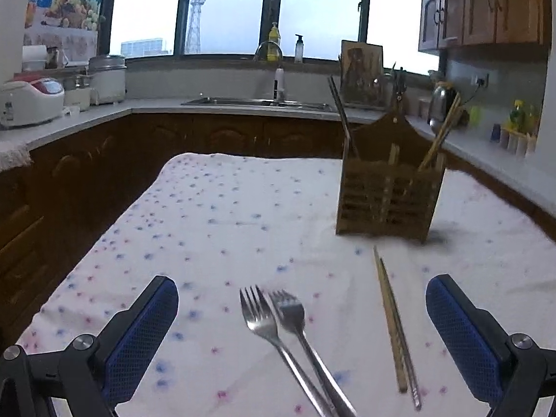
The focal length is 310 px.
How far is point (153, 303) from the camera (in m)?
0.082
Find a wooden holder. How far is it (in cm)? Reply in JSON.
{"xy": [383, 199], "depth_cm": 46.9}
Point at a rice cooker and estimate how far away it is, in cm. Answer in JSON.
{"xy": [105, 68], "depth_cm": 161.2}
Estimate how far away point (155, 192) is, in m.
0.587
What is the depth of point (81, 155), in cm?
108.8
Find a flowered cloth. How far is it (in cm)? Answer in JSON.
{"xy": [217, 414], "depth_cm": 19.9}
